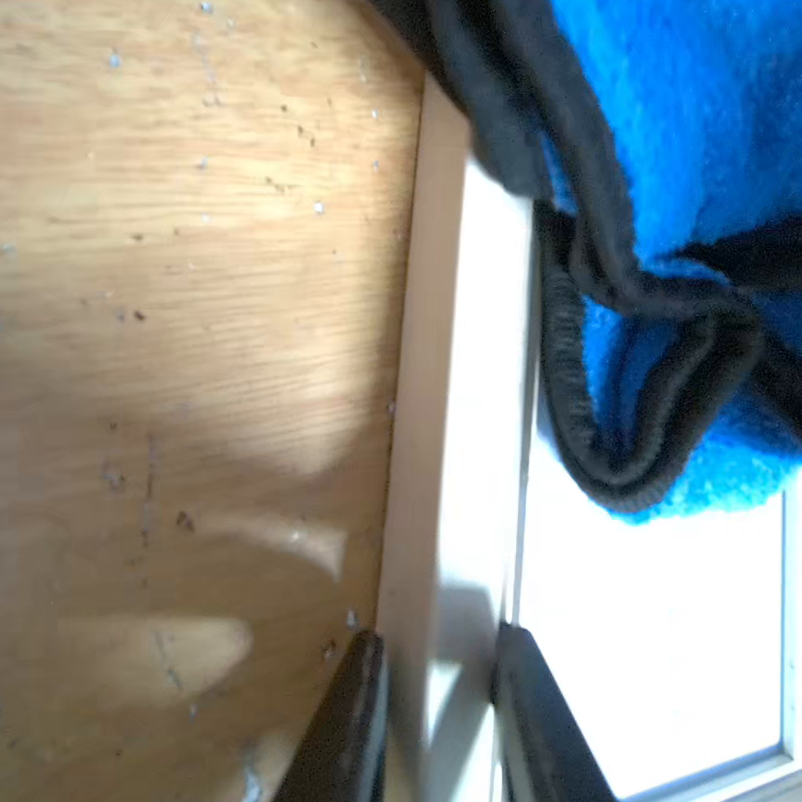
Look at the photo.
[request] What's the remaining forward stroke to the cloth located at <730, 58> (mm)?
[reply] The cloth located at <730, 58>: 35 mm.
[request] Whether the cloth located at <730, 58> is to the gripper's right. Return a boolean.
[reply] true
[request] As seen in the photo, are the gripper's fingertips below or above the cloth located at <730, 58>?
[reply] The gripper's fingertips appear below the cloth located at <730, 58> in the photo.
